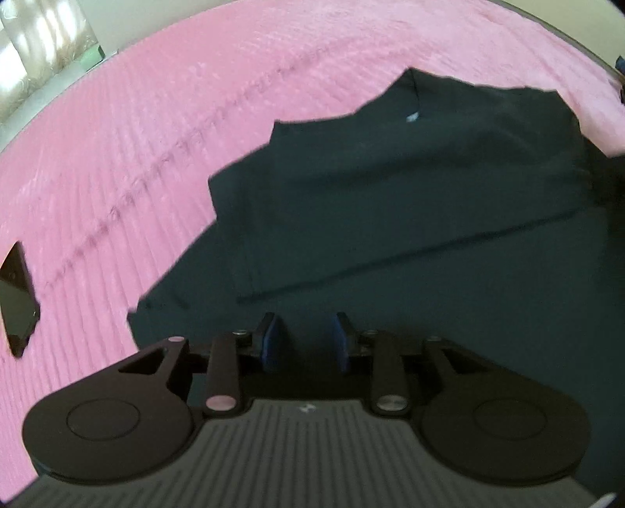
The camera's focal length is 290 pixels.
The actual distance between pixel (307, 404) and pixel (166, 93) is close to 16.0 inches.
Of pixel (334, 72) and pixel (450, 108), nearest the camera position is pixel (450, 108).
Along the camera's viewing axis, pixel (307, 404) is 2.4 inches out.
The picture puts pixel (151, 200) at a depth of 8.9 inches.
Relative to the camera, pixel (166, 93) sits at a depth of 12.5 inches.
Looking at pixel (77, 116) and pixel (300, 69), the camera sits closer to pixel (300, 69).
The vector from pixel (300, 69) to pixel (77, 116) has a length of 16.5 inches.
